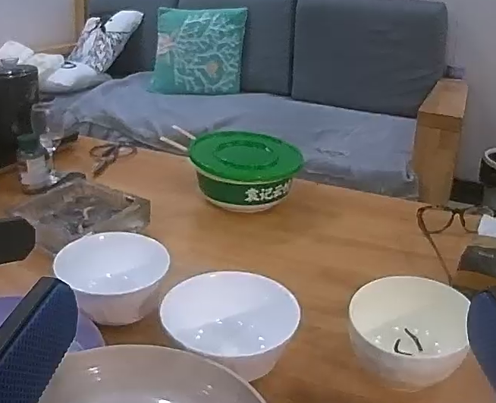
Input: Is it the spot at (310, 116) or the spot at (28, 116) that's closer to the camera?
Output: spot at (28, 116)
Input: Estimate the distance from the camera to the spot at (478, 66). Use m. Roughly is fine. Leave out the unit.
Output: 1.6
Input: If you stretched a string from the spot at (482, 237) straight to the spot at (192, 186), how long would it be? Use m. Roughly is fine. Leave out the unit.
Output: 0.5
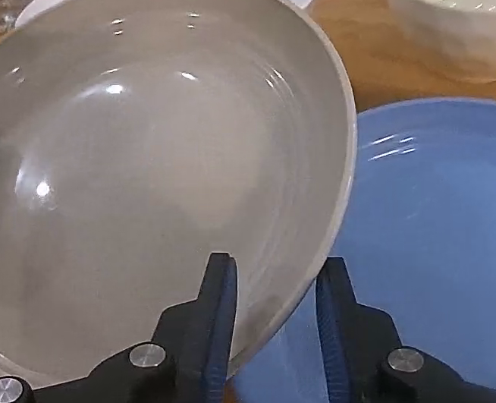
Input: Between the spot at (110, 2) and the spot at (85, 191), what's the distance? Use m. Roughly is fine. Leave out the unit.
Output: 0.1
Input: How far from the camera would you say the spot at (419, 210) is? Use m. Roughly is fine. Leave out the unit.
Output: 0.2
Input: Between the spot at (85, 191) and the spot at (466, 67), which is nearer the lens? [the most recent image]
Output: spot at (85, 191)
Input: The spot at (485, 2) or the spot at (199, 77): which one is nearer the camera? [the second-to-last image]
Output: spot at (485, 2)
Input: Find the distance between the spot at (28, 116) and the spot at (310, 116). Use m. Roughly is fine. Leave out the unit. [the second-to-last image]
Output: 1.1
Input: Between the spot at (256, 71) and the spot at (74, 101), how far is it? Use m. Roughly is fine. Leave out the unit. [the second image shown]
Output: 0.1
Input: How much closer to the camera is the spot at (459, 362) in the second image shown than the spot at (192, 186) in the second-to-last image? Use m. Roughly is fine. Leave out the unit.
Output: 0.6
